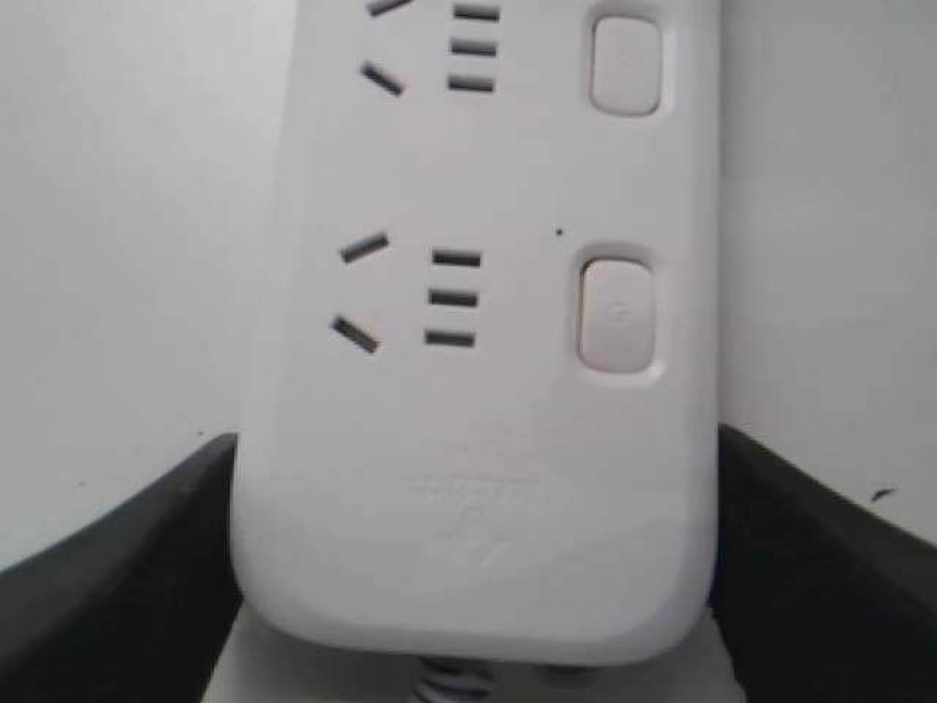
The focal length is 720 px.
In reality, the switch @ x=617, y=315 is 0.011m wide.
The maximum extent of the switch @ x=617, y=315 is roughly 0.017m.
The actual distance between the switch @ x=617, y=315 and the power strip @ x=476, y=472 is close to 0.032m.
